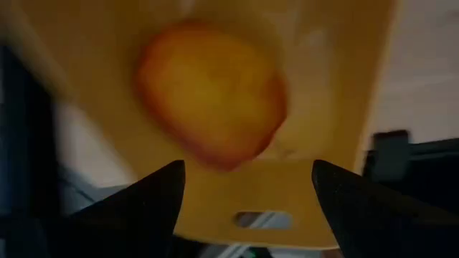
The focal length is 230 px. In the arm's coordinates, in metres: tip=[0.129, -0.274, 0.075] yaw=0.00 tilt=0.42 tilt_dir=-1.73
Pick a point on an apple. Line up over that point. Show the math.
Apple: at (211, 100)
Going straight down, the gripper lands at: (252, 105)
Offset right in the picture ≈ -0.025 m
Offset up in the picture ≈ 0.005 m
Picture right, in the arm's axes = (cos(yaw), sin(yaw)) = (cos(0.00), sin(0.00)) = (1.000, 0.000)
Picture up, in the arm's axes = (-sin(yaw), cos(yaw)) = (0.000, 1.000)
Move = offset right × picture right + offset up × picture up = -0.025 × (1.000, 0.000) + 0.005 × (0.000, 1.000) = (-0.025, 0.005) m
Target = tip + move = (0.129, -0.274) + (-0.025, 0.005) = (0.104, -0.269) m
Distance to move = √((-0.025)² + 0.005²) = 0.025 m
Lined up already (within 0.02 m)? 0.025 ≥ 0.02, so no
